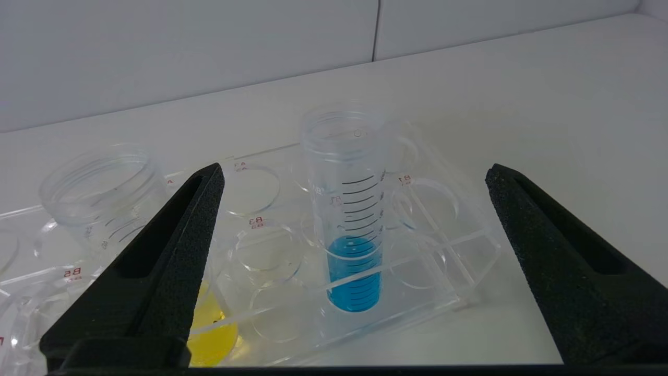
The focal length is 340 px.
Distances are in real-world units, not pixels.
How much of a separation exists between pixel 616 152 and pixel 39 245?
0.435m

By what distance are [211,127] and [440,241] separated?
0.677 ft

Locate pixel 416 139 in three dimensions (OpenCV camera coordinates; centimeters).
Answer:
(7.2, -3.9, 28.3)

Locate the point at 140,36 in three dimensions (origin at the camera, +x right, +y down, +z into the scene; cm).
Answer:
(-15.1, -11.8, 26.6)

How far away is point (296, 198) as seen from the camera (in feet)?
0.795

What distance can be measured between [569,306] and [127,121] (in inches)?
13.00

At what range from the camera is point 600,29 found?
1.349 ft

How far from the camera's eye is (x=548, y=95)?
1.064 ft

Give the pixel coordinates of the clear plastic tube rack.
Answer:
(418, 272)

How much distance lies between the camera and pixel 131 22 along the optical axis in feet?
0.841

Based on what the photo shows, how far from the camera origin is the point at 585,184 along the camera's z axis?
254mm

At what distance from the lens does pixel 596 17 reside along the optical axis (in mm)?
413

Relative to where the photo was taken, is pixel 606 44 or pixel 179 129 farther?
pixel 606 44

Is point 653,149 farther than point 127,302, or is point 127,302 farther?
point 653,149

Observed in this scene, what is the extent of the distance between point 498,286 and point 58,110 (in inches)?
14.46

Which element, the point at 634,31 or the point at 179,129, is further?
the point at 634,31

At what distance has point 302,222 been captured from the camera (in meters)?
0.229

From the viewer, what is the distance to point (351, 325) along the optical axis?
18.6 centimetres
